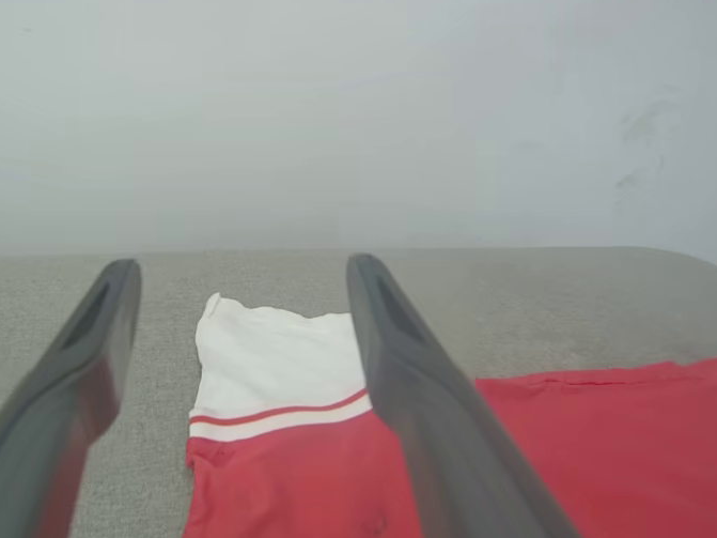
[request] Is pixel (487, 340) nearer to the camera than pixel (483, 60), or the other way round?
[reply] Pixel (487, 340)
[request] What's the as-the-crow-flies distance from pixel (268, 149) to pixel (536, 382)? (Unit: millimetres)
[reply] Approx. 414 millimetres
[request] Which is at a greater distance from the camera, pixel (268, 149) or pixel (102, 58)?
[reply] Pixel (268, 149)
